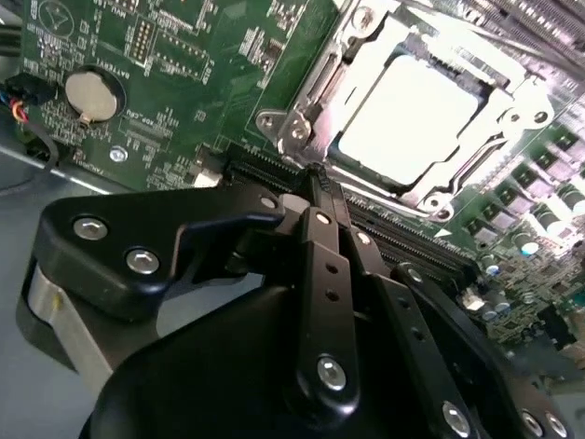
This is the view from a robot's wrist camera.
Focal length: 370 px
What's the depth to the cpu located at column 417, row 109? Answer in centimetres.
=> Maybe 14.0 cm.
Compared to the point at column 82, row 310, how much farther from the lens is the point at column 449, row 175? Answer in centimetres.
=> Approximately 8.9 cm.
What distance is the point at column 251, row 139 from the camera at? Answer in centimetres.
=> Its depth is about 15.9 cm.
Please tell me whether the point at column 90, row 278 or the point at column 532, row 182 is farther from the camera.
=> My answer is the point at column 532, row 182.
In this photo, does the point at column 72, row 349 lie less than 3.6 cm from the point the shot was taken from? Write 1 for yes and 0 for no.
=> 0
